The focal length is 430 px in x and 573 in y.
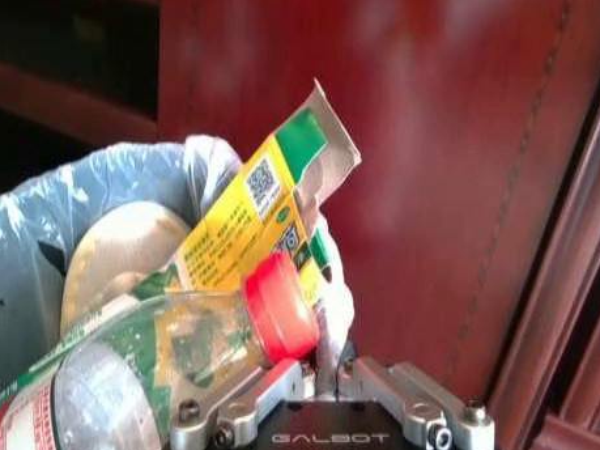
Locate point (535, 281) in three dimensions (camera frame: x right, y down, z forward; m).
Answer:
(0.243, 0.044, 0.441)

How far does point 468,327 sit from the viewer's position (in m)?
0.49

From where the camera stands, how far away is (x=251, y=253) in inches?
8.26

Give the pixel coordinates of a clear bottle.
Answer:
(135, 376)

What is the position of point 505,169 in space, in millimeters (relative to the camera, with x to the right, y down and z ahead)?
(205, -42, 425)

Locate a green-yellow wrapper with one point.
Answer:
(252, 208)

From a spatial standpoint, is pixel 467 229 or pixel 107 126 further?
pixel 107 126

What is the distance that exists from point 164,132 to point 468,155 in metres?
0.35

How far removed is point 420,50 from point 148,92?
354mm

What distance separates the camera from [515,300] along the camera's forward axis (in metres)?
0.46

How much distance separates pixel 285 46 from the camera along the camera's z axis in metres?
0.45

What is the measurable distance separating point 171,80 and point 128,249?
0.965 ft

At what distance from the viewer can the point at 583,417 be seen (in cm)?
60.2

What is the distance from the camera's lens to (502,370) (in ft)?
1.58

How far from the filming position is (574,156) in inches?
15.88

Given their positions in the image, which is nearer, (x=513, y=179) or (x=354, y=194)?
(x=513, y=179)

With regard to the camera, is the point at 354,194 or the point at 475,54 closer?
the point at 475,54

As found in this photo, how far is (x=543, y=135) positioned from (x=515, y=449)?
0.927 ft

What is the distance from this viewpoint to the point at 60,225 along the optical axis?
0.24 m
